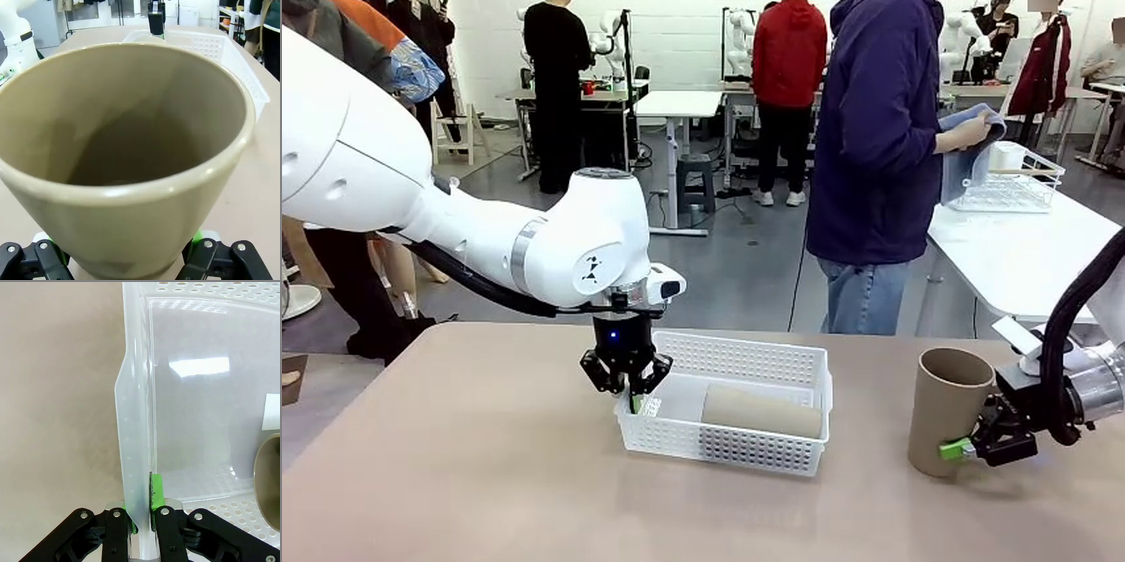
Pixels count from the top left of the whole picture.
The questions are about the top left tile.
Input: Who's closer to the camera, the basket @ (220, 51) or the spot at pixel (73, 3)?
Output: the basket @ (220, 51)
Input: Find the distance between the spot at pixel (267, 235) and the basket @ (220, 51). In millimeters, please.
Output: 390 mm
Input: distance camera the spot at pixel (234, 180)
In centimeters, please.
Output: 23.1 cm
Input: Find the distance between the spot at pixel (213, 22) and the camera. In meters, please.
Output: 3.471 m
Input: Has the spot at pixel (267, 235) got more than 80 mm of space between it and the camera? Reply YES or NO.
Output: YES
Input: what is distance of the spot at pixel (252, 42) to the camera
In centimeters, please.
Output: 183.4 cm
